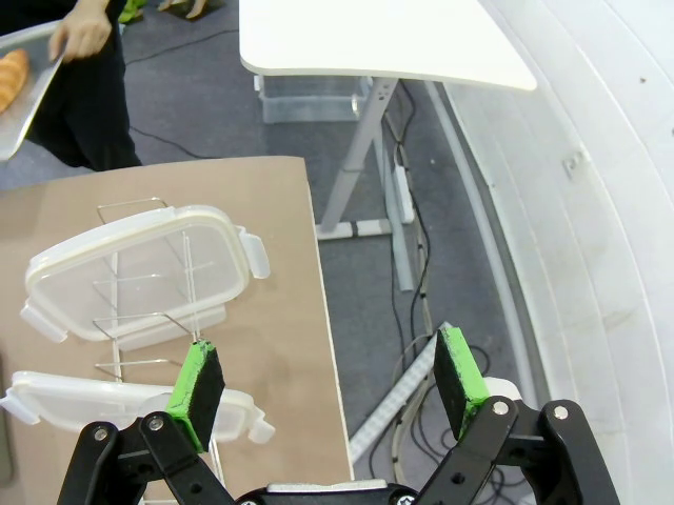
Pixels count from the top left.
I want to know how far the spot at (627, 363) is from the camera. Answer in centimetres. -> 86.5
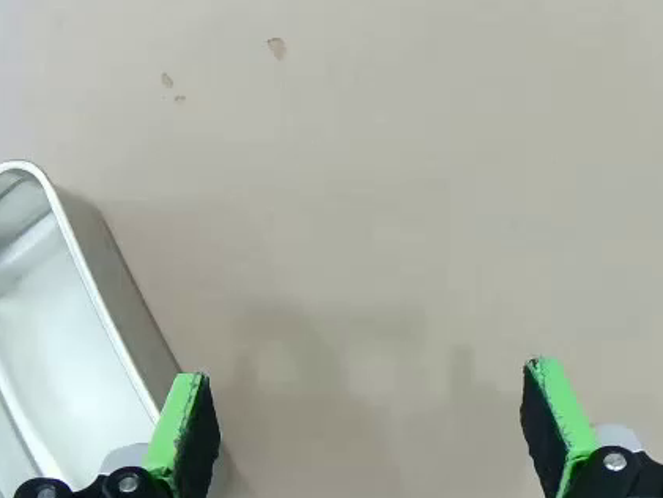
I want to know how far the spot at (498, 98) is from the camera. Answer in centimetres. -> 24.3
